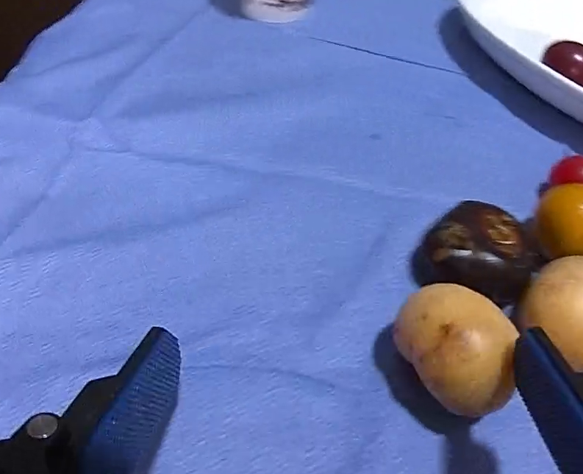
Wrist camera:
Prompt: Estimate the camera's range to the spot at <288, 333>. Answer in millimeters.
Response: Its depth is about 150mm.

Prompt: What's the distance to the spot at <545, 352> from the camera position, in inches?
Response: Approximately 3.7in.

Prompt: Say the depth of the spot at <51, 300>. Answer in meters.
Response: 0.150m or so.

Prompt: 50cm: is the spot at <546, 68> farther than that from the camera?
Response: No.

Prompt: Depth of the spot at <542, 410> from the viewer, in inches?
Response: The depth is 3.5in.

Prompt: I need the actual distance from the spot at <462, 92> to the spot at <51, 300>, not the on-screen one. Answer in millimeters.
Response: Roughly 245mm.

